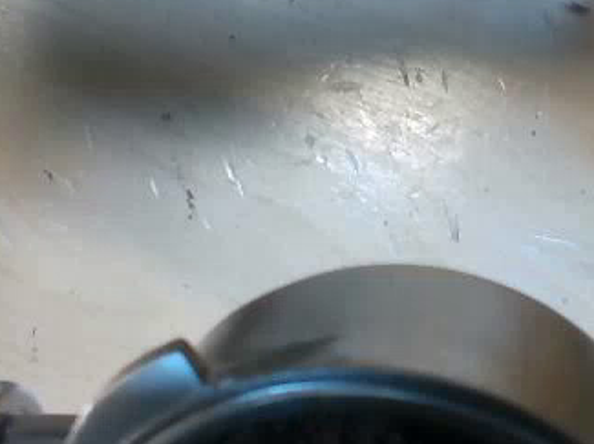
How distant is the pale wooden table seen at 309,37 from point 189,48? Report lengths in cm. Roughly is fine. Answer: 3 centimetres.
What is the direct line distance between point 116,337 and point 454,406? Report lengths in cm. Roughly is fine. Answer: 23 centimetres.
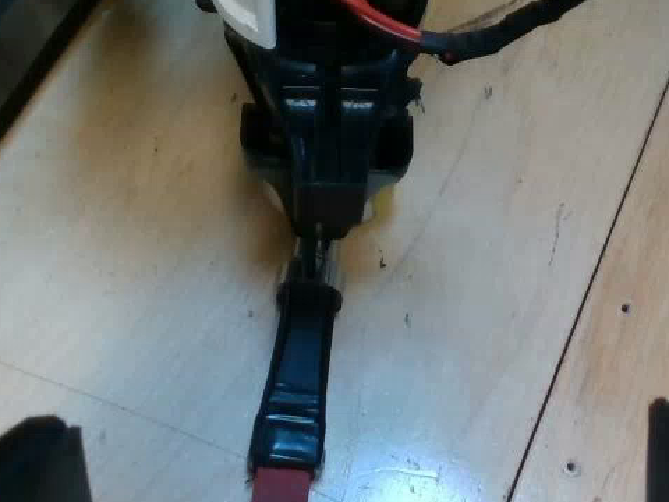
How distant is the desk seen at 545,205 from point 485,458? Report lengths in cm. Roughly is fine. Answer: 11 centimetres.
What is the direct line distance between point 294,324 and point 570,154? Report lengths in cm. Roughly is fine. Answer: 15 centimetres.
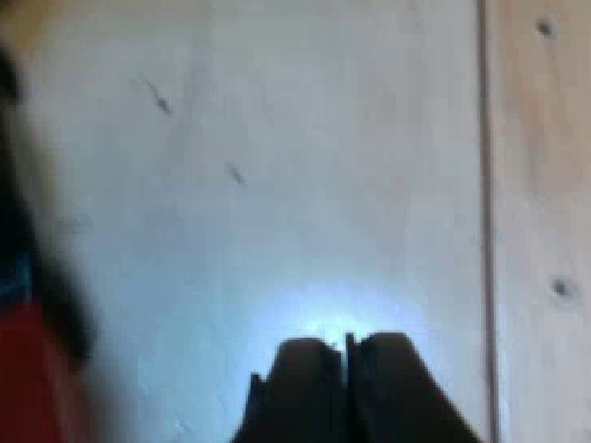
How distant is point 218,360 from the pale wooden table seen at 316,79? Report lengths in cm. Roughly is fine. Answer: 7 centimetres.
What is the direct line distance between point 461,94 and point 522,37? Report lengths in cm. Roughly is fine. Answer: 2 centimetres.
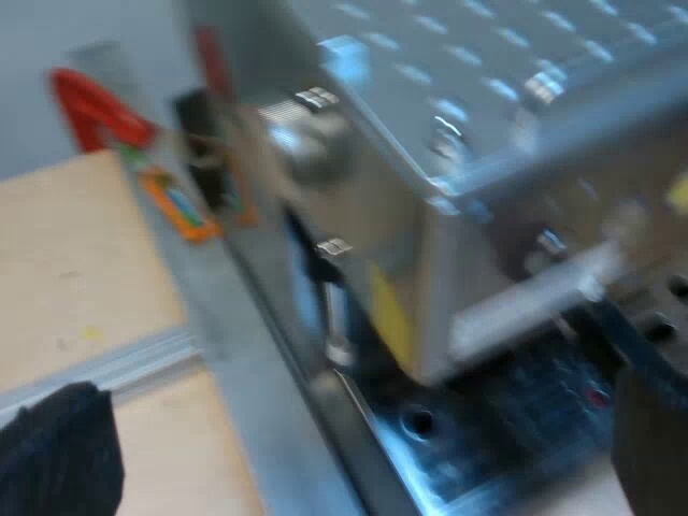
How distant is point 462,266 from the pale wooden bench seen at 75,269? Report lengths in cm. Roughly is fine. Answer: 46 centimetres.
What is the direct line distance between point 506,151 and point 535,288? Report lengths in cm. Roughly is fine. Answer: 7 centimetres.
